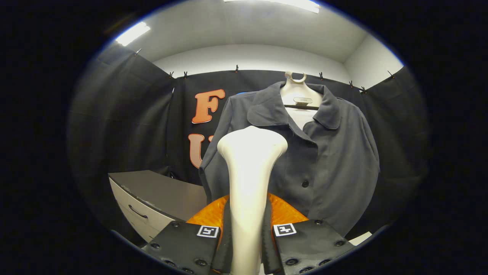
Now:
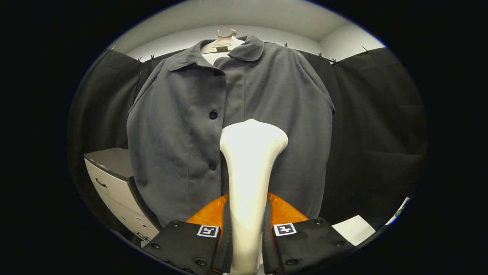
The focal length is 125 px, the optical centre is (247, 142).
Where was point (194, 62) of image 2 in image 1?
[285, 124]
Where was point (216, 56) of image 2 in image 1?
[301, 117]
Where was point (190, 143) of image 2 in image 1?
hidden
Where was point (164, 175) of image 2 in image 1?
hidden
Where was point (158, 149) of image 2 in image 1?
hidden
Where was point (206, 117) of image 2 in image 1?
[300, 185]
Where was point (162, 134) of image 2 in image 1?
hidden
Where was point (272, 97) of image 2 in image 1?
[346, 167]
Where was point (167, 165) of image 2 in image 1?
hidden
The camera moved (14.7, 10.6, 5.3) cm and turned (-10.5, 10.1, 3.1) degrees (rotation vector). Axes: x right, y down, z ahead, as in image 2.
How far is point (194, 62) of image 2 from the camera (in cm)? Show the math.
Same point in image 1: (285, 124)
Lens distortion: too large to triangulate
Depth by eye ≈ 20.2 cm
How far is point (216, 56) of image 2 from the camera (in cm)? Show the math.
Same point in image 1: (301, 117)
Lens distortion: too large to triangulate
Depth by eye ≈ 21.8 cm
